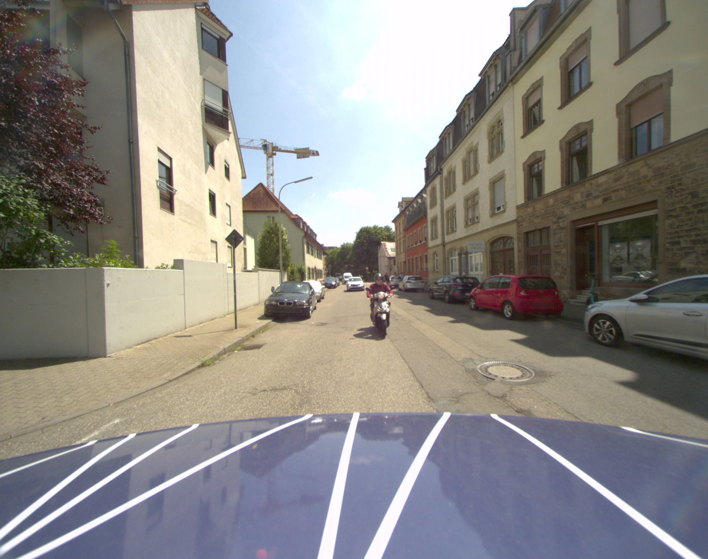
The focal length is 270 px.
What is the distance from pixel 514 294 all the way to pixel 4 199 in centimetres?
1172

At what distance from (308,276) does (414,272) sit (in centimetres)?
1494

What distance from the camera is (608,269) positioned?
9762mm

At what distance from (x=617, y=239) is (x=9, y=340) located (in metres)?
19.0

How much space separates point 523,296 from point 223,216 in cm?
1596

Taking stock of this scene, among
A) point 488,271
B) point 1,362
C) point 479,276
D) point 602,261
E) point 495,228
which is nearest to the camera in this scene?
point 1,362

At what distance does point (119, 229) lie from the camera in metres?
8.43

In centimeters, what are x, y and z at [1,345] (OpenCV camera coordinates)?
(-629, 119, 486)

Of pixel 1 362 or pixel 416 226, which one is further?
pixel 416 226

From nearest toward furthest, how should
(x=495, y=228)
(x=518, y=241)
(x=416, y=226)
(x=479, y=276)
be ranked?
(x=518, y=241) → (x=495, y=228) → (x=479, y=276) → (x=416, y=226)

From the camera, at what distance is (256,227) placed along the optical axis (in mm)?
32639

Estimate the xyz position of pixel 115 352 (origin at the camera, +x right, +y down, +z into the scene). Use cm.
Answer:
(-473, 145, 538)

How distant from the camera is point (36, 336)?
16.2 ft

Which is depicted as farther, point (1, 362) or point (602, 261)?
point (602, 261)

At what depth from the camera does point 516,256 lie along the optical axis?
1412cm

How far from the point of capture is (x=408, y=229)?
130 ft

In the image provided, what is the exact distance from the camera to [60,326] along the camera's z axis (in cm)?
498

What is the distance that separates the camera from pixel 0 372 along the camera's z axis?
187 inches

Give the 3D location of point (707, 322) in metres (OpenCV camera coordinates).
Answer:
(4.99, 0.60, 3.73)

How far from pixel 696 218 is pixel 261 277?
644 inches

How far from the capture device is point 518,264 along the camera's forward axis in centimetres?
1395

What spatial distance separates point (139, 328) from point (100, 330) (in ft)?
3.26

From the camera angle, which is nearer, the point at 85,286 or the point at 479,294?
the point at 85,286
